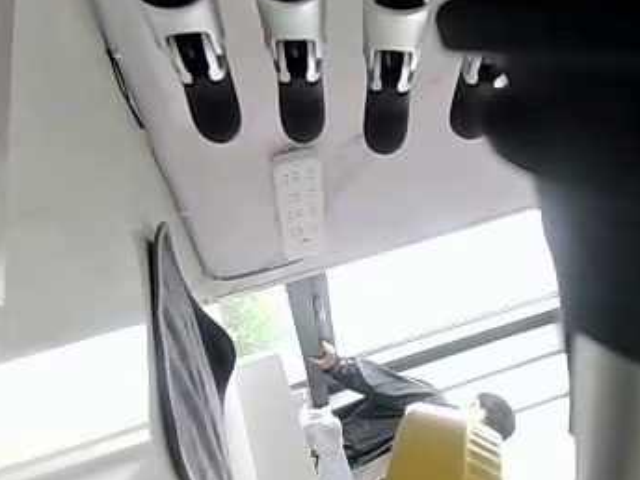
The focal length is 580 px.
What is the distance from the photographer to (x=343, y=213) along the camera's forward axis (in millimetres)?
943

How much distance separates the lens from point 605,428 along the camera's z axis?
79 mm

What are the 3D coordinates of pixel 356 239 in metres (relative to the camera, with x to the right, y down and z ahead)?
(0.063, -0.002, 1.004)

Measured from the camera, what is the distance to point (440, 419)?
250 mm

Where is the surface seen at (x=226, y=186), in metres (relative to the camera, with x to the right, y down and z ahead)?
(-0.130, -0.074, 0.840)

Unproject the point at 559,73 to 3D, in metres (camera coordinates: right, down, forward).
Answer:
(0.026, -0.018, 0.061)

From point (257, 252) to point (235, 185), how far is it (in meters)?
0.157

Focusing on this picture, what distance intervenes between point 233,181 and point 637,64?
79.7cm

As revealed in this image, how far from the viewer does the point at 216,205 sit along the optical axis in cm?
86.0

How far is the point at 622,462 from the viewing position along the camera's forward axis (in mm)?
78

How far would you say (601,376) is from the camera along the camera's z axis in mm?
76

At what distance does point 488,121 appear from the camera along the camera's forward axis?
2.82 inches

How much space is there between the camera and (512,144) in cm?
6.9

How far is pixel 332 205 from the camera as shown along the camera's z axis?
92.4 cm
